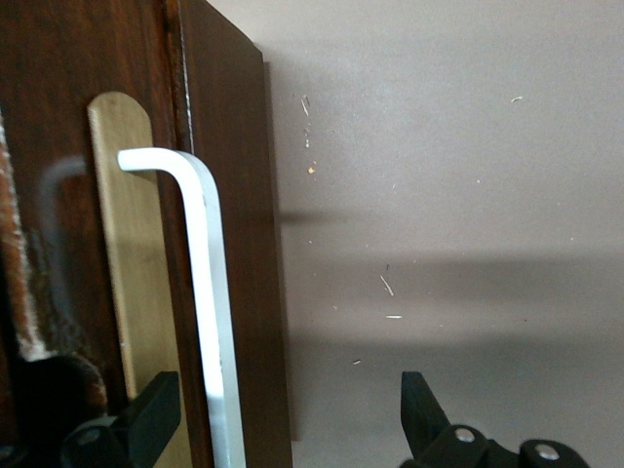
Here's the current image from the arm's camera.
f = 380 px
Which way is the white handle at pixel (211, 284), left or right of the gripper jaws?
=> Left, I think.
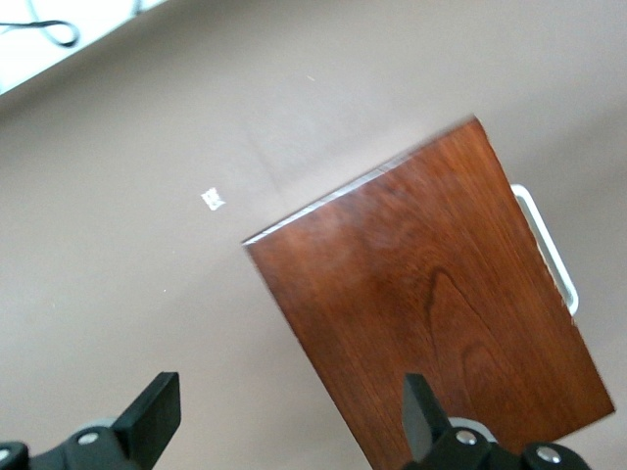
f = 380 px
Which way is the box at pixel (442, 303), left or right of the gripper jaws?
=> Right, I think.
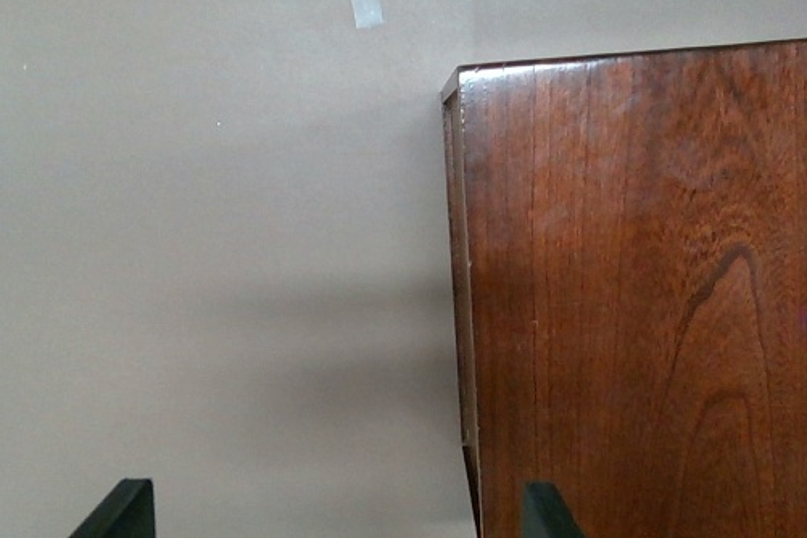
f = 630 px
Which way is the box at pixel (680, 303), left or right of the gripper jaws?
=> Right, I think.
